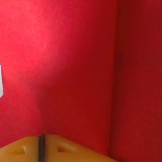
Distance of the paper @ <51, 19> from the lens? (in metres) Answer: 0.073 metres.
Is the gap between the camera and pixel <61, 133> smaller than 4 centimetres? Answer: No.
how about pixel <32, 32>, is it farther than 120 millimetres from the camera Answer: No.
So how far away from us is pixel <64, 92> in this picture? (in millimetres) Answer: 81 millimetres.
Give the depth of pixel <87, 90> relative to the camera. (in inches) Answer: 3.1 inches.
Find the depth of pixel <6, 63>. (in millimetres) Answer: 93 millimetres.
